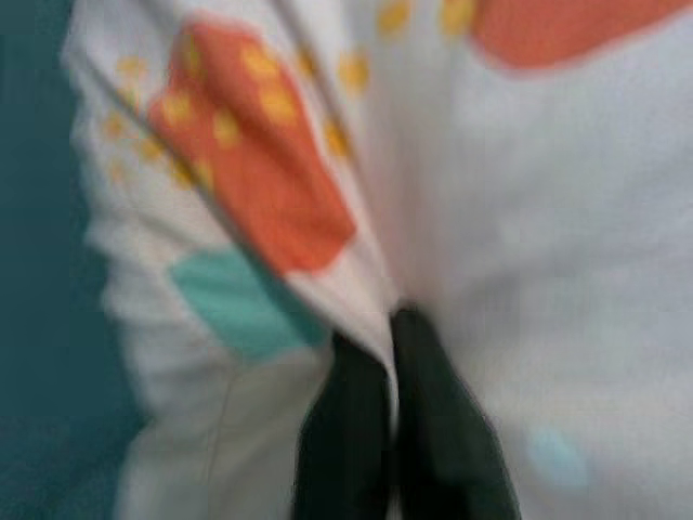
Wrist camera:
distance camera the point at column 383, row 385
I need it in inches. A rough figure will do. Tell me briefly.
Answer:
That's 3 inches.
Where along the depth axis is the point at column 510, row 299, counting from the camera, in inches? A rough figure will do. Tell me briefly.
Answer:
It's 3 inches away.
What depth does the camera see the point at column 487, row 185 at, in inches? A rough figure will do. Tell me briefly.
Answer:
Estimated at 3 inches.
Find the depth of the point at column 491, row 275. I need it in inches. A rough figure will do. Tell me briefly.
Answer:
It's about 3 inches away.
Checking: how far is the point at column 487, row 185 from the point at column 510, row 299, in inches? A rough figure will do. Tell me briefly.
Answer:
1 inch or so.
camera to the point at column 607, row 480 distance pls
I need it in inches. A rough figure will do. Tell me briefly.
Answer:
It's about 3 inches away.
